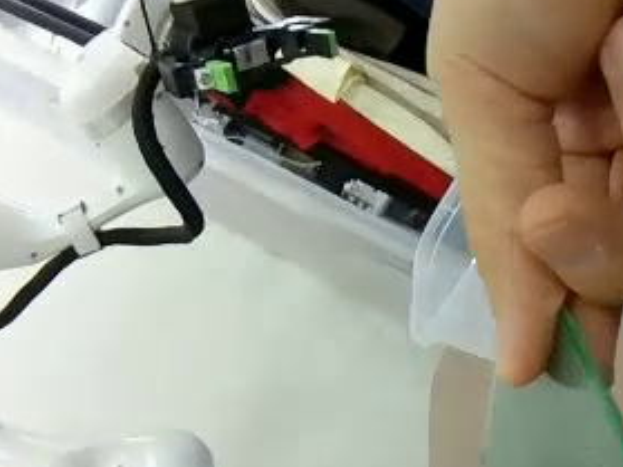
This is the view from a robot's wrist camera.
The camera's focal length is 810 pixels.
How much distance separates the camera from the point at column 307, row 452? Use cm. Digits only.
197
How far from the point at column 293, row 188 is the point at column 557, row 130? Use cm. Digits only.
212
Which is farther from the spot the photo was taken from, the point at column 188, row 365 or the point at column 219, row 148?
point at column 219, row 148
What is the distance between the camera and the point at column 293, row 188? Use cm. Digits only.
229
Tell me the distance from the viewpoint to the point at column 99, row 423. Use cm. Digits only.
200
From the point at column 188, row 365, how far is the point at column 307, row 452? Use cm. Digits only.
36
